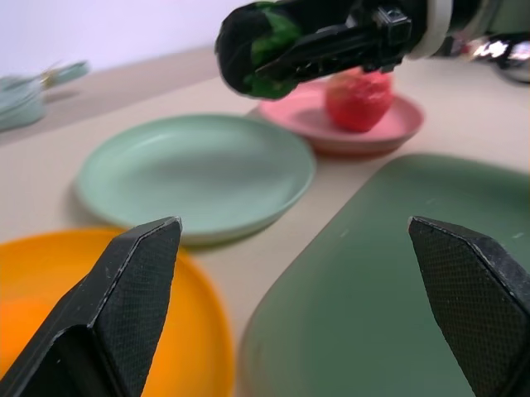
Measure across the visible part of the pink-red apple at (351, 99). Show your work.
Actual size ≈ 7.4 cm
Edges: (324, 95), (392, 105)
Apparent size = √((392 − 324)² + (105 − 95)²) = 69 px
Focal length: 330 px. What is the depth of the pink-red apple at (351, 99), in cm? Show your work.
Distance = focal length × actual size ÷ apparent size = 330 × 7.4 ÷ 69 = 35.4 cm
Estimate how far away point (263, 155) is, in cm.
31.8
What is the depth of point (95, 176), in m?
0.265
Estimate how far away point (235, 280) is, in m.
0.200
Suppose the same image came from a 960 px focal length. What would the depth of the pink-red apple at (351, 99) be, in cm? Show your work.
Distance = focal length × actual size ÷ apparent size = 960 × 7.4 ÷ 69 = 103.0 cm
